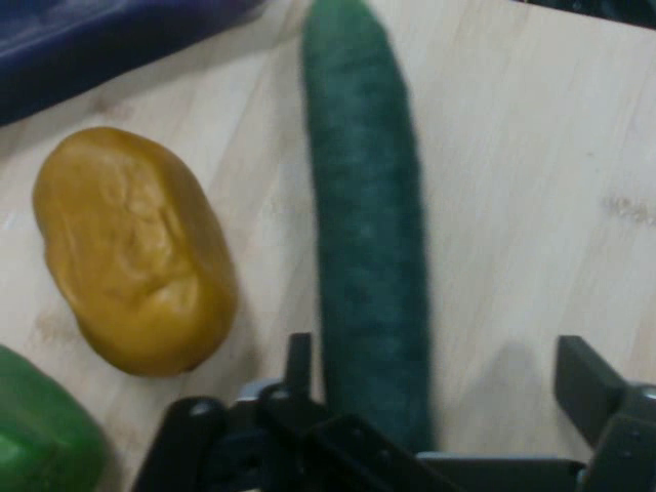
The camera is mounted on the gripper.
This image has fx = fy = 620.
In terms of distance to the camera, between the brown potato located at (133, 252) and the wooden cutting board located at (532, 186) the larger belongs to the wooden cutting board.
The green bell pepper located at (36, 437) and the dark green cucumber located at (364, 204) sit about 12.6 cm from each other.
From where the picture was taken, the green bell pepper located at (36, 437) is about 19.5 cm away.
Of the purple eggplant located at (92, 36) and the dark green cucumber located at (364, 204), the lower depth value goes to the dark green cucumber.
